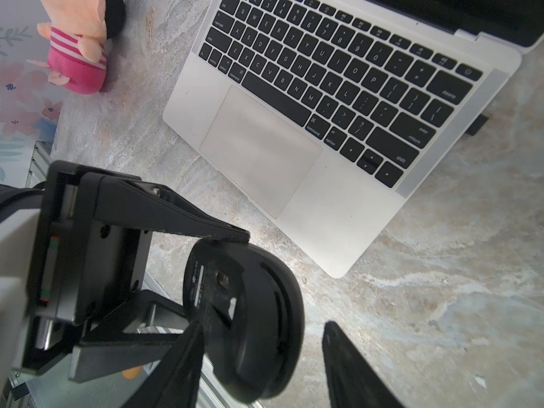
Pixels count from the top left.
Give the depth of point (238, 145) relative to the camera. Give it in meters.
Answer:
0.278 meters
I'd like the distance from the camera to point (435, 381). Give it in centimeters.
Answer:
20.5 centimeters
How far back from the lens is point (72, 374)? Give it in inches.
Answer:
4.3 inches
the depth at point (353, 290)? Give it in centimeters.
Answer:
23.2 centimeters
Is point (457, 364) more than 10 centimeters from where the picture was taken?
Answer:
Yes
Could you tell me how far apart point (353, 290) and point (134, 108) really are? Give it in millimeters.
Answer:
403 millimeters
